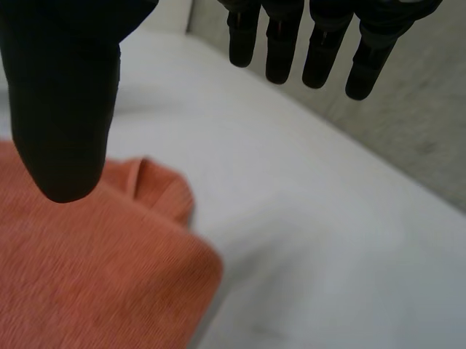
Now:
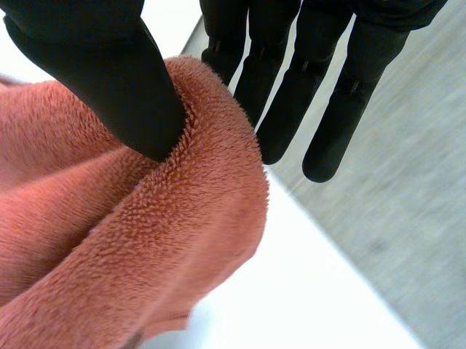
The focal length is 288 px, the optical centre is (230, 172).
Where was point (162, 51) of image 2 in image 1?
hidden
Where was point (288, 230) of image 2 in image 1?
[331, 152]
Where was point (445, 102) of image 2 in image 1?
out of view
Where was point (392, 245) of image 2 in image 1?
[441, 143]
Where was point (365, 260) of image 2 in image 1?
[416, 165]
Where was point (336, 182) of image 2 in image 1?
[371, 97]
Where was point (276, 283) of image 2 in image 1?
[327, 198]
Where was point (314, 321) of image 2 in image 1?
[369, 222]
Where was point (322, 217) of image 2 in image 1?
[364, 134]
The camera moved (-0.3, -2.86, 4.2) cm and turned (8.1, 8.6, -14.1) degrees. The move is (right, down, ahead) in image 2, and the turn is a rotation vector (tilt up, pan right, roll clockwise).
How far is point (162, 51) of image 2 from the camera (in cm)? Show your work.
In image 1: hidden, so can't triangulate
Depth by eye: about 87.1 cm
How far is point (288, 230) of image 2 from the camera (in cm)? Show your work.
In image 1: (331, 152)
Lens distortion: small
Corrected for the turn = (331, 152) rotated by (-8.1, -8.6, 14.1) degrees = (282, 212)
Shift in y = 212 - 230 = -18 px
Pixels from centre = 212 - 172 = 40 px
Depth = (focal length * move down - pixels from centre * move ahead) / shift = (288 * (-2.86) - 40 * 4.2) / (-18) = (-823.68 - 168) / (-18) = -991.68 / (-18) = 55.1 cm
